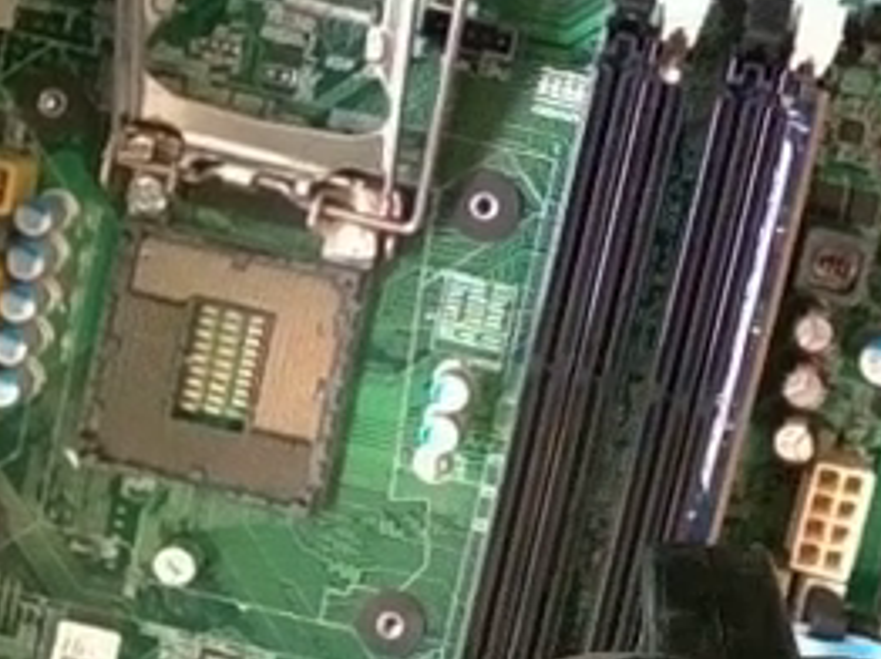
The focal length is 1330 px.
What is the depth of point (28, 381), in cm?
22.4
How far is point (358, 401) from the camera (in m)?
0.23
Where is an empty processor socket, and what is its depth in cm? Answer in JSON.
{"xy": [226, 347], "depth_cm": 22.5}
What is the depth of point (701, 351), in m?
0.22
